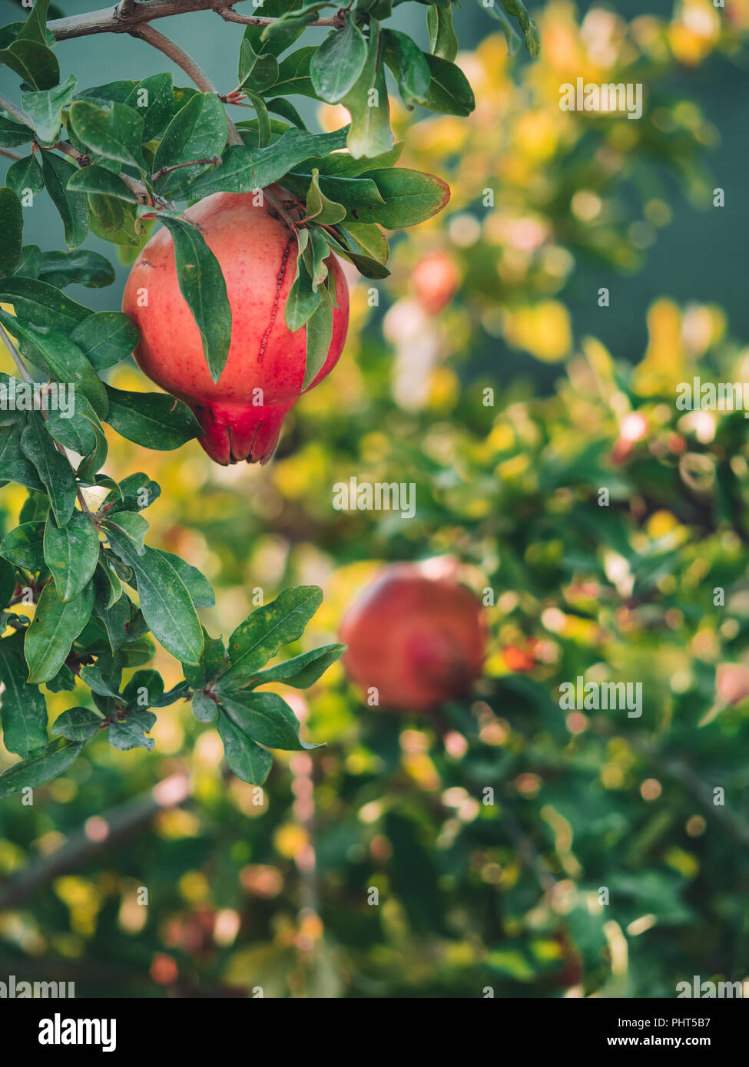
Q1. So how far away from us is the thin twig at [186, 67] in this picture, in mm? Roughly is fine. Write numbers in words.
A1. four hundred ninety-nine millimetres

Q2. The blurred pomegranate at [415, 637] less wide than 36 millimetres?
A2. no

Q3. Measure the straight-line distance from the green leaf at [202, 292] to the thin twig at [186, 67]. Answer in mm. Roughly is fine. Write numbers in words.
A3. eighty-eight millimetres

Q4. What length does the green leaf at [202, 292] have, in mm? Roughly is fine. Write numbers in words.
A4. fifty-five millimetres

